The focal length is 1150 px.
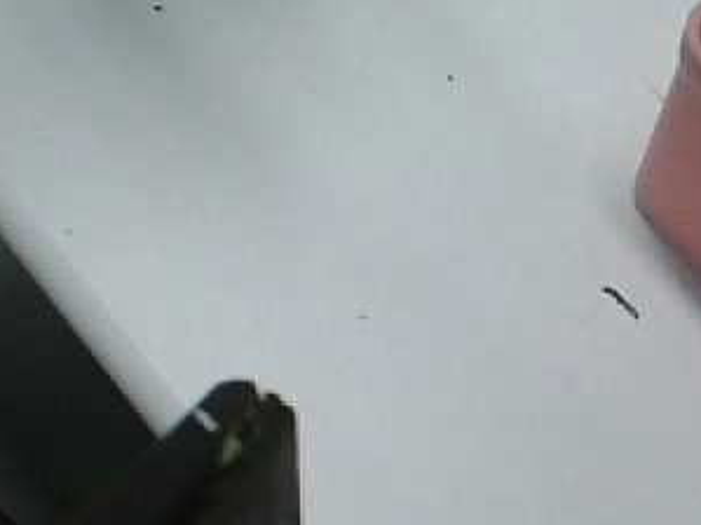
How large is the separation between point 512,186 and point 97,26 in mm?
155

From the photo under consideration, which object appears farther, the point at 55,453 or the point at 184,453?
the point at 55,453

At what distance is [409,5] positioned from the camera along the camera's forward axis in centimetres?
42.4

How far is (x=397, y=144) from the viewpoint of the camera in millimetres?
402

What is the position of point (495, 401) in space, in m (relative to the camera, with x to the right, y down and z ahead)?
(0.046, 0.044, 0.368)

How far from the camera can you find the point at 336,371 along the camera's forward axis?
0.370 meters

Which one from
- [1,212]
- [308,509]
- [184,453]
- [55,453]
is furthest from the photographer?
[55,453]

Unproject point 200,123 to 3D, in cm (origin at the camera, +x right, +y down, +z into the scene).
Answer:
(-5.1, -4.8, 40.0)

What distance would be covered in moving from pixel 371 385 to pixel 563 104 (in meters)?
0.126

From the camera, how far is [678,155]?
34.6 cm

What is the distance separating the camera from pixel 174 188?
1.279ft

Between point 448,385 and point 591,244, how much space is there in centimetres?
7.1

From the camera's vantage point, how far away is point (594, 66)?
0.419 m

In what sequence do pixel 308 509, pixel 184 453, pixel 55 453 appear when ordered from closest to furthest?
pixel 184 453 → pixel 308 509 → pixel 55 453

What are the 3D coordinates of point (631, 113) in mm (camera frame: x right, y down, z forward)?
(103, -54, 412)

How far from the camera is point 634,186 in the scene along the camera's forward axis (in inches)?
15.76

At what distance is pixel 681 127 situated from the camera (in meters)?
0.335

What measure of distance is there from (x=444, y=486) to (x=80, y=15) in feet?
0.670

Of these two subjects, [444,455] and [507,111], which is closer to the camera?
[444,455]

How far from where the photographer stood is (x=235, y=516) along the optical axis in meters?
0.099

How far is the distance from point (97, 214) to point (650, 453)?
19.2 centimetres

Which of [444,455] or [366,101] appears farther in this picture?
[366,101]
